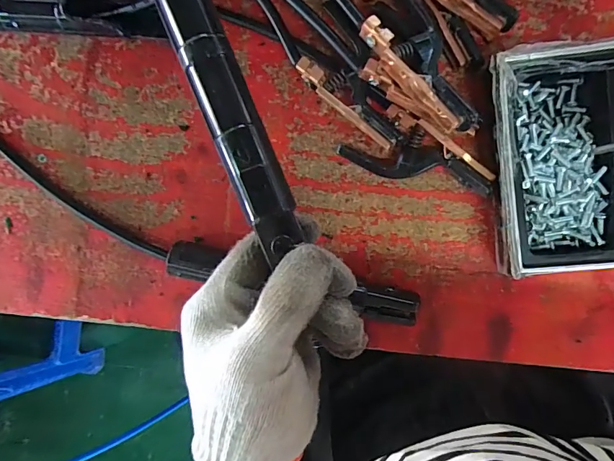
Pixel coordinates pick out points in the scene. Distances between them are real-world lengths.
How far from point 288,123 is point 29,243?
0.25 metres

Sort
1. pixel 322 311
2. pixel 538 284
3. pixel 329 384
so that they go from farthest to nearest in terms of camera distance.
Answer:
pixel 329 384, pixel 538 284, pixel 322 311

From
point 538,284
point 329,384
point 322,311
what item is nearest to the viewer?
point 322,311

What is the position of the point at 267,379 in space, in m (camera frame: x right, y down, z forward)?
(-0.018, 0.072, 0.203)

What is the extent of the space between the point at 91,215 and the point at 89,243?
0.96 inches

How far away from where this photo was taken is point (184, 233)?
0.36 m

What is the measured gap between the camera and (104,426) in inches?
47.51

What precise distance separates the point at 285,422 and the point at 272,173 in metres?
0.13

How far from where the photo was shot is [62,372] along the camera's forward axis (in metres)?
1.08

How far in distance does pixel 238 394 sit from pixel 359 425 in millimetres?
251

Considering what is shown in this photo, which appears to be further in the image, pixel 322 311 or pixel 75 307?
pixel 75 307

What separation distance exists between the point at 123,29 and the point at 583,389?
50.5cm

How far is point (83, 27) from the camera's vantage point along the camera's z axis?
341 millimetres

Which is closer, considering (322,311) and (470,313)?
(322,311)

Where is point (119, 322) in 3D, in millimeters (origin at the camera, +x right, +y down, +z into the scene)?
(-158, 78, 369)

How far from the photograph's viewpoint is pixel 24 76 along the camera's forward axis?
1.249 feet

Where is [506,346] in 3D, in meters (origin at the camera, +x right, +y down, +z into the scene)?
(0.157, 0.090, 0.314)

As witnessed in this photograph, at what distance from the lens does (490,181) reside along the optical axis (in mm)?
292

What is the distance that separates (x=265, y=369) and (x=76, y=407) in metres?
1.21

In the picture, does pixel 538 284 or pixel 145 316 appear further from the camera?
pixel 145 316

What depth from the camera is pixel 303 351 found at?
0.26 m

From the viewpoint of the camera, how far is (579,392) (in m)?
0.36

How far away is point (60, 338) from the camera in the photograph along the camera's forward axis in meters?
1.04
